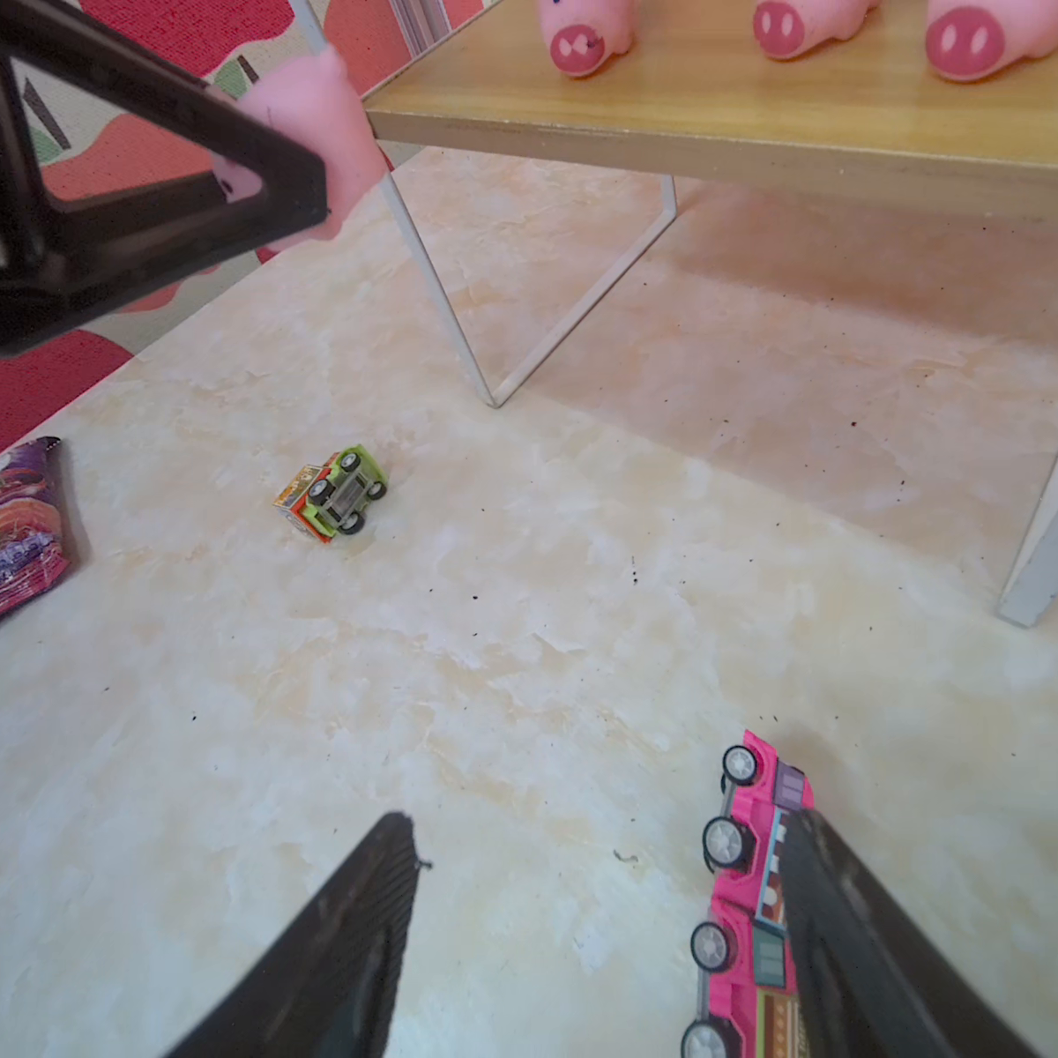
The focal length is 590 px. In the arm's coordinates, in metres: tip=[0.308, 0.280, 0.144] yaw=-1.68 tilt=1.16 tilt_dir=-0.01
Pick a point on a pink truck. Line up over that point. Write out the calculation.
Pink truck: pixel (746, 881)
Where the gripper would land: (688, 943)
Error right in the picture ≈ 0.022 m
Error up in the picture ≈ 0.012 m
Picture right, in the arm's axes = (cos(yaw), sin(yaw)) = (cos(-1.68), sin(-1.68)) = (-0.109, -0.994)
Picture up, in the arm's axes = (-sin(yaw), cos(yaw)) = (0.994, -0.109)
Move = error right · picture right + error up · picture up = 0.022 · (-0.109, -0.994) + 0.012 · (0.994, -0.109) = (0.010, -0.023) m
Target = tip + move = (0.308, 0.280) + (0.010, -0.023) = (0.318, 0.257) m
Distance to move = √(0.010² + (-0.023)²) = 0.025 m
Lined up to begin with (within 0.02 m)? 0.025 ≥ 0.02, so no
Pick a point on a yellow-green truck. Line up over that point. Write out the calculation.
Yellow-green truck: pixel (336, 493)
Where the gripper would land: (688, 943)
Error right in the picture ≈ -0.172 m
Error up in the picture ≈ 0.192 m
Picture right, in the arm's axes = (cos(yaw), sin(yaw)) = (cos(-1.68), sin(-1.68)) = (-0.109, -0.994)
Picture up, in the arm's axes = (-sin(yaw), cos(yaw)) = (0.994, -0.109)
Move = error right · picture right + error up · picture up = -0.172 · (-0.109, -0.994) + 0.192 · (0.994, -0.109) = (0.210, 0.150) m
Target = tip + move = (0.308, 0.280) + (0.210, 0.150) = (0.518, 0.430) m
Distance to move = √(0.210² + 0.150²) = 0.258 m
Lined up to begin with (within 0.02 m)? 0.258 ≥ 0.02, so no
